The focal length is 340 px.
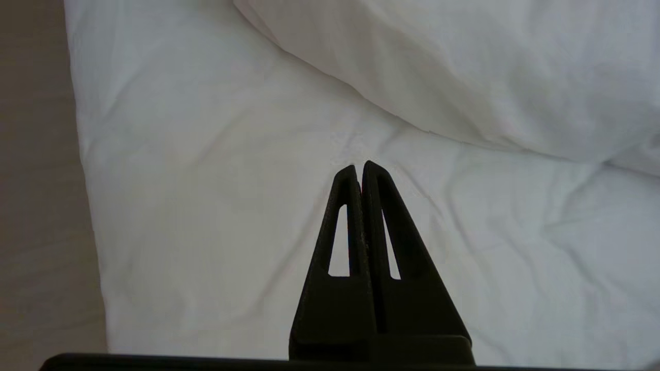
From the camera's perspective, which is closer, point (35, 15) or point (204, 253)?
point (204, 253)

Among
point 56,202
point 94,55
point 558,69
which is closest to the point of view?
point 558,69

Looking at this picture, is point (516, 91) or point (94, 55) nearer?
point (516, 91)

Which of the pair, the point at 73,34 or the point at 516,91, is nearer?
the point at 516,91

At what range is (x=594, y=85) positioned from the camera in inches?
10.42

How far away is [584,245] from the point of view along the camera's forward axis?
31.8 centimetres

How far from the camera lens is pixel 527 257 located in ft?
0.983

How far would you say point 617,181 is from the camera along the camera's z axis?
35.3 centimetres

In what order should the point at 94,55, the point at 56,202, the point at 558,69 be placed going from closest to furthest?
the point at 558,69 < the point at 94,55 < the point at 56,202

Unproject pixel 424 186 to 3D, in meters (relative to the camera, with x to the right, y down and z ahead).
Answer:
(0.086, -0.003, 0.307)

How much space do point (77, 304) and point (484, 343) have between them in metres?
0.801

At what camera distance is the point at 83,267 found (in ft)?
2.403

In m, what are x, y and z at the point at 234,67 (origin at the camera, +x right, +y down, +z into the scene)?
(-0.092, -0.117, 0.319)

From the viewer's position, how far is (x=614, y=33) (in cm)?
25.4

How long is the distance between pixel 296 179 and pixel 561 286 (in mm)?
255

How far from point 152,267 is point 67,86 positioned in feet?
2.971

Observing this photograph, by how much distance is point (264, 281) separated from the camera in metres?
0.253

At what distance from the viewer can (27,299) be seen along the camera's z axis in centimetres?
69.2

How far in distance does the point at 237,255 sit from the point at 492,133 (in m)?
0.235

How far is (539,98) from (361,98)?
0.150 m

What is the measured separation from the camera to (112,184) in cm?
28.6

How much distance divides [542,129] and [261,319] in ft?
0.922

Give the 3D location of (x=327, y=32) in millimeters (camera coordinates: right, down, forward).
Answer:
(-3, -122, 262)
